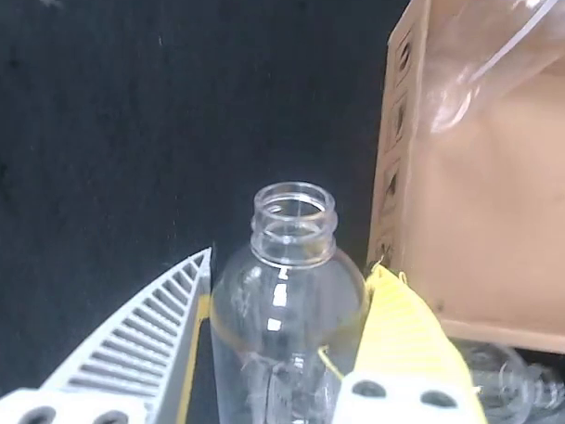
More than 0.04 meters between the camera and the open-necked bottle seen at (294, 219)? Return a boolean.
true
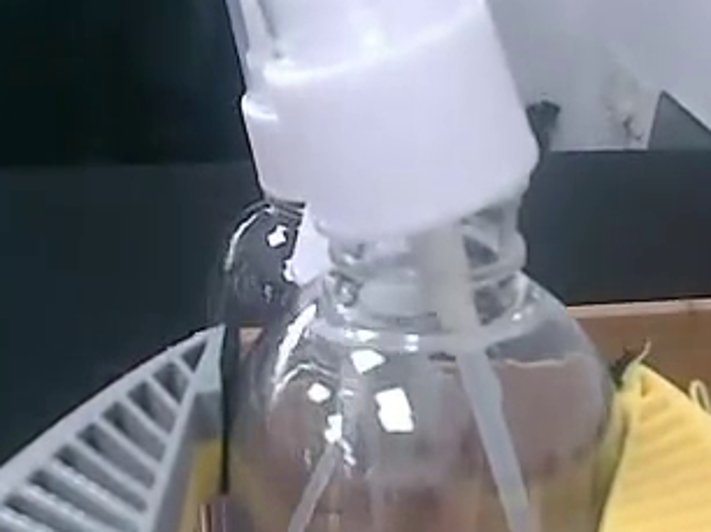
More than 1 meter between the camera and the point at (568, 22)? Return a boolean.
true
